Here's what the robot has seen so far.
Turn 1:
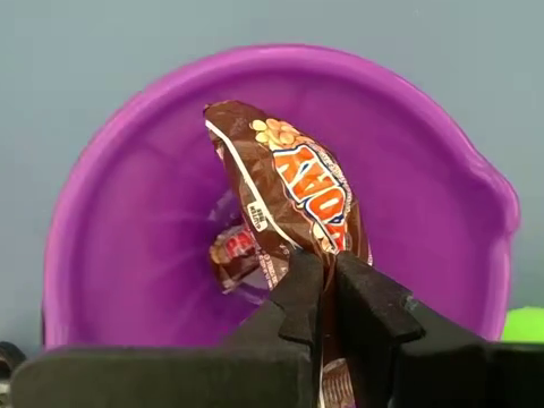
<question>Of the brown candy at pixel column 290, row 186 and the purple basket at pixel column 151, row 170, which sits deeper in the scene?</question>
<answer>The purple basket.</answer>
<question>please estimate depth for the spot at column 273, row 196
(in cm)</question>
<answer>About 11.1 centimetres.</answer>
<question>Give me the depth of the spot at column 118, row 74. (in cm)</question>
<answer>About 24.7 centimetres.</answer>
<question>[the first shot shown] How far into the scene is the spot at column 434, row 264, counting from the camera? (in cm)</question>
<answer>About 16.0 centimetres.</answer>
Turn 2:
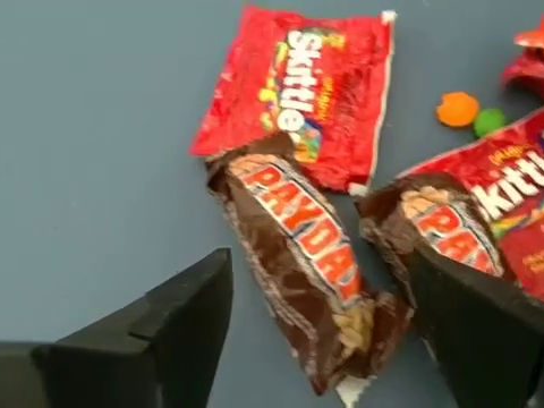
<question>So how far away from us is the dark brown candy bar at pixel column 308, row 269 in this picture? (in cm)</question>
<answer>About 10.8 centimetres.</answer>
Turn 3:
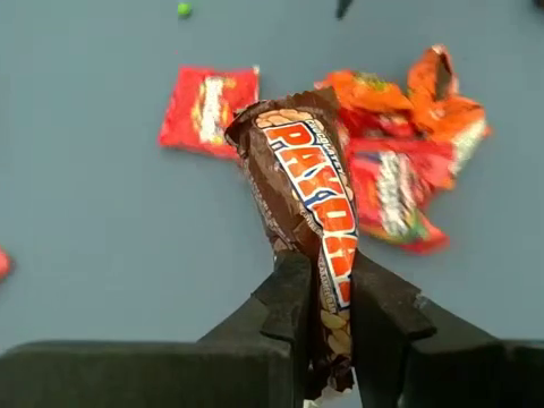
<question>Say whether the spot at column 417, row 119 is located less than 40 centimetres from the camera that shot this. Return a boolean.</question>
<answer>True</answer>
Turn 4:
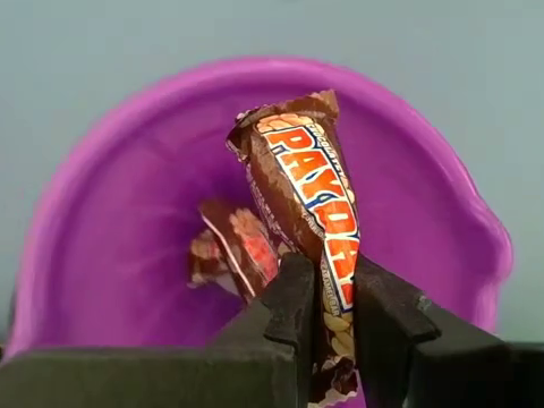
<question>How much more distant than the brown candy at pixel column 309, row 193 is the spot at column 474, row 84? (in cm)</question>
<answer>About 17.3 centimetres.</answer>
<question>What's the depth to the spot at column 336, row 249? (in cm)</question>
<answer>About 9.0 centimetres.</answer>
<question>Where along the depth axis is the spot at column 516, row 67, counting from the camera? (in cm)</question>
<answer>About 27.4 centimetres.</answer>
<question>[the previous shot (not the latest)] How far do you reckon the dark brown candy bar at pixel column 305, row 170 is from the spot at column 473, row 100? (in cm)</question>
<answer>About 26.8 centimetres.</answer>
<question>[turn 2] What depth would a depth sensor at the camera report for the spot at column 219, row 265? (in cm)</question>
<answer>About 9.1 centimetres.</answer>
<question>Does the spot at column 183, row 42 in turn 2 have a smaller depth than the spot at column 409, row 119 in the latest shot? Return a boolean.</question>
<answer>False</answer>
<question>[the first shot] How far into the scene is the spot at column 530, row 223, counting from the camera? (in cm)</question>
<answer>About 27.6 centimetres.</answer>
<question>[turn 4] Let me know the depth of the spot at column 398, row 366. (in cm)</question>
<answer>About 6.1 centimetres.</answer>
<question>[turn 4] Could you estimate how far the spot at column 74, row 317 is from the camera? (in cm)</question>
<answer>About 13.3 centimetres.</answer>
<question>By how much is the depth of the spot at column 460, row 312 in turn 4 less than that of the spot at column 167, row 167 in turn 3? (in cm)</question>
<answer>14.7 centimetres.</answer>
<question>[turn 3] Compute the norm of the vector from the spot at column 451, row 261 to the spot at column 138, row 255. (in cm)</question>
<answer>About 22.3 centimetres.</answer>
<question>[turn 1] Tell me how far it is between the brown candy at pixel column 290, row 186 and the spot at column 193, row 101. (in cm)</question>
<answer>About 4.8 centimetres.</answer>
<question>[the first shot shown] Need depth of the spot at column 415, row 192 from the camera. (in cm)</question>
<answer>About 15.9 centimetres.</answer>
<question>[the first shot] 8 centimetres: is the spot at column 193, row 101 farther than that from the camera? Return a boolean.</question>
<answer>True</answer>
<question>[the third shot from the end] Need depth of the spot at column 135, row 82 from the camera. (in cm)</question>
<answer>About 17.8 centimetres.</answer>
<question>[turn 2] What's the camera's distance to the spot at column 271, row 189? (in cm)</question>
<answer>About 12.1 centimetres.</answer>
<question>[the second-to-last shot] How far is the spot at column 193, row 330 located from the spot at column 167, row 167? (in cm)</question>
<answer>About 12.5 centimetres.</answer>
